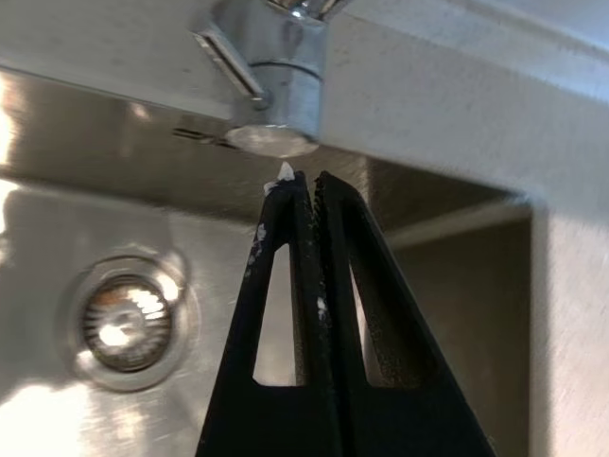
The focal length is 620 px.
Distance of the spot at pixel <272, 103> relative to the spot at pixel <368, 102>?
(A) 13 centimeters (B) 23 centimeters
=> A
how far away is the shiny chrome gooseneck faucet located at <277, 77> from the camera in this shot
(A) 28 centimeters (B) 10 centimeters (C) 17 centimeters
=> A
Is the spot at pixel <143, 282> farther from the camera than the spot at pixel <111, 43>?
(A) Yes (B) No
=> A
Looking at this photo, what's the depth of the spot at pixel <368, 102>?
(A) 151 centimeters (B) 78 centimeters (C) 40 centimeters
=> C
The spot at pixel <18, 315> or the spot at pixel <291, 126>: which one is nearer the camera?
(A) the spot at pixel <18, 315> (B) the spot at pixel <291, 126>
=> B
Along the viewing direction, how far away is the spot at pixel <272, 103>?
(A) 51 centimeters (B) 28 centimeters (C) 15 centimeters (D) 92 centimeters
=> B
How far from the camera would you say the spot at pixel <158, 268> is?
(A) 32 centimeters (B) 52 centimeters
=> B
